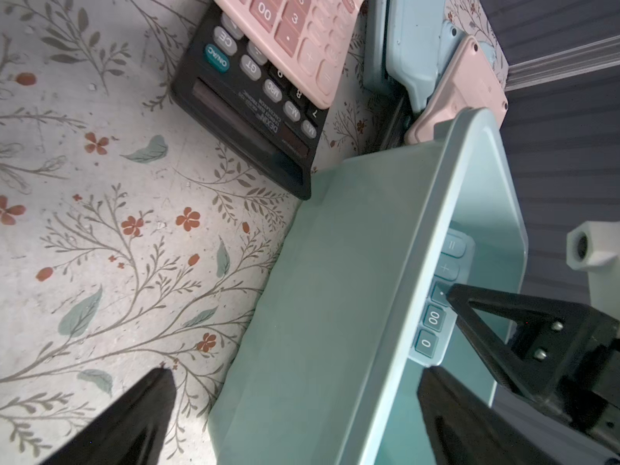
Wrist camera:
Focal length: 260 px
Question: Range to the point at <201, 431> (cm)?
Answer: It's about 21 centimeters away.

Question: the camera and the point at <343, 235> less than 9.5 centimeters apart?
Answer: No

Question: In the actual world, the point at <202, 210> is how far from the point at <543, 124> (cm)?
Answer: Approximately 80 centimeters.

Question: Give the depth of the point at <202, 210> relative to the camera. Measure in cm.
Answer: 19 centimeters, roughly.

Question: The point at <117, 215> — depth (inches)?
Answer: Approximately 6 inches.

